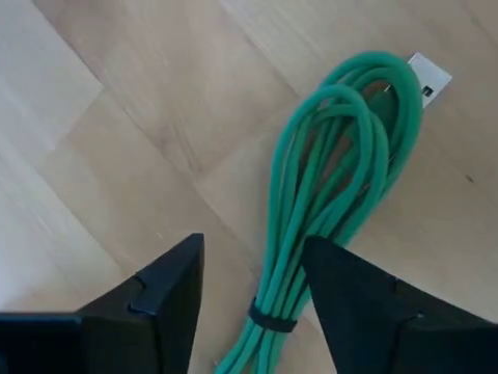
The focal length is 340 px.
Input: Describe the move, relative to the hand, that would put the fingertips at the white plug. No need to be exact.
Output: 40 millimeters right, 53 millimeters up and 11 millimeters back in the hand's frame.
